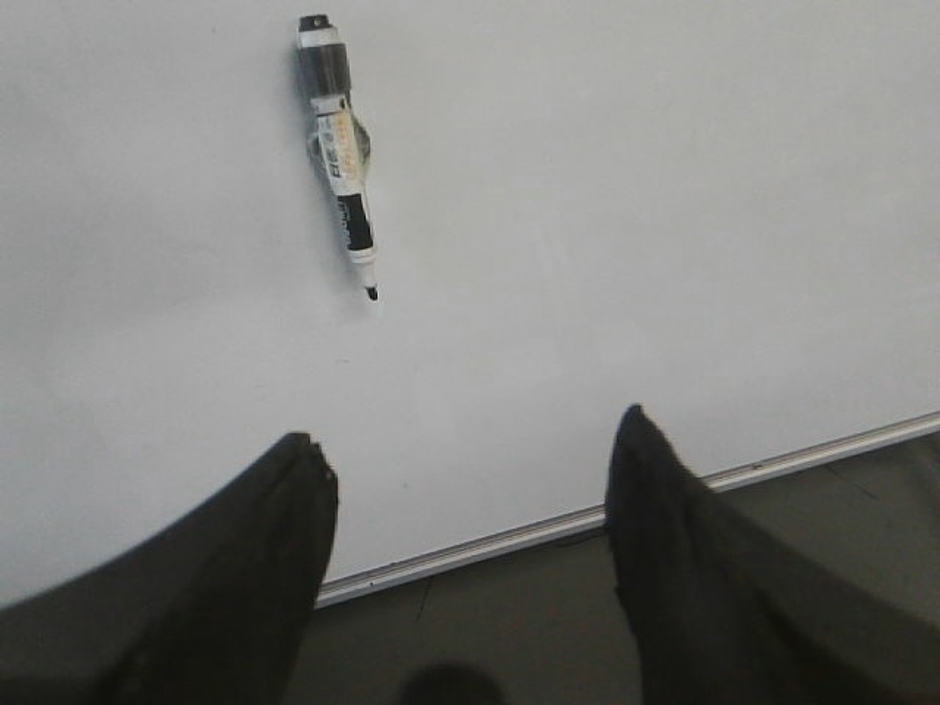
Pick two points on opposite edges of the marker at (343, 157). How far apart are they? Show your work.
Physical size ≈ 1.9 cm
Opposite edges: (322, 161), (361, 155)
Size in the image = √((361 - 322)² + (161 - 155)²) = 39 px
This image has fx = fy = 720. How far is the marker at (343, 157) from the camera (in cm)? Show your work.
Distance from the camera = focal length · physical size / size in the image = 720 · 1.9 / 39 = 35.1 cm
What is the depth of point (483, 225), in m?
0.40
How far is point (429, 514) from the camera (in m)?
0.48
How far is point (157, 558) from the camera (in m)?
0.08
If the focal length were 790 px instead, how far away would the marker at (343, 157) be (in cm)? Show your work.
Distance from the camera = focal length · physical size / size in the image = 790 · 1.9 / 39 = 38.5 cm
